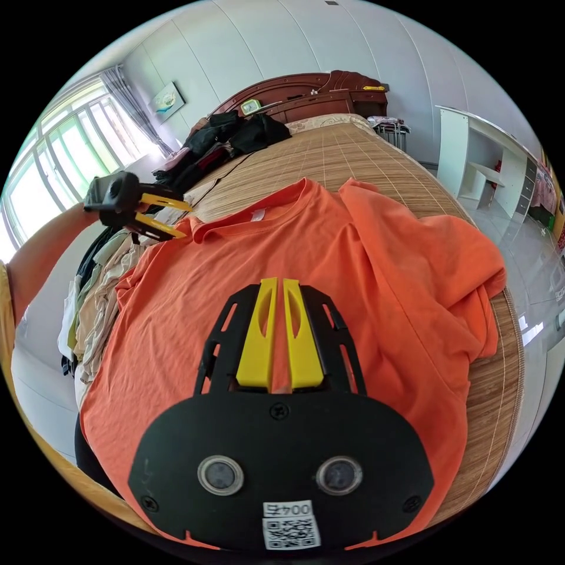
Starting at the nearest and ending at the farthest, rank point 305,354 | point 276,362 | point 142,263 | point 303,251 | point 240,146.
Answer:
1. point 305,354
2. point 276,362
3. point 303,251
4. point 142,263
5. point 240,146

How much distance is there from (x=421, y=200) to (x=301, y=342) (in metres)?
0.34

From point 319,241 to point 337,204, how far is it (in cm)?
8.6

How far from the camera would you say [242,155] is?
1.09m

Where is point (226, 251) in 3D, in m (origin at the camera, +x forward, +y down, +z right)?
(0.298, -0.069, -0.110)

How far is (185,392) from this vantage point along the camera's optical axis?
16.7 cm

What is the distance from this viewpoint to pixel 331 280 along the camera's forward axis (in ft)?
0.63

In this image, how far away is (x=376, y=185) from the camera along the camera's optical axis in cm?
28.3

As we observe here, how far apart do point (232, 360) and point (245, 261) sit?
21.9 centimetres

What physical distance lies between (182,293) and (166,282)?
0.10m

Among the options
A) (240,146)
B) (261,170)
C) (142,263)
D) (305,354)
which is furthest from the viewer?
(240,146)

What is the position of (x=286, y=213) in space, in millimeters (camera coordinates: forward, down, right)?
(303, -145, 4)

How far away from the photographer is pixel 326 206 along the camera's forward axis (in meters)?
0.27

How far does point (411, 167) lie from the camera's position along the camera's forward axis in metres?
0.29

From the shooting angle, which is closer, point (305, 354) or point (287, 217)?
point (305, 354)

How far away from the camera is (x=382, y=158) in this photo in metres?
0.36

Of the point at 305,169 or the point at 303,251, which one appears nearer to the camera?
the point at 303,251

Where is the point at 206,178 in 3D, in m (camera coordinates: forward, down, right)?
(0.984, -0.802, -0.571)

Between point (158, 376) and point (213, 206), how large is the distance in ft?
1.74

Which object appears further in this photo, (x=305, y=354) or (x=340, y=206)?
(x=340, y=206)

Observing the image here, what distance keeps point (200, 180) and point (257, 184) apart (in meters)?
0.92

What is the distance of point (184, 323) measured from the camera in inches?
9.21

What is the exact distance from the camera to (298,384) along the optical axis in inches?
2.37
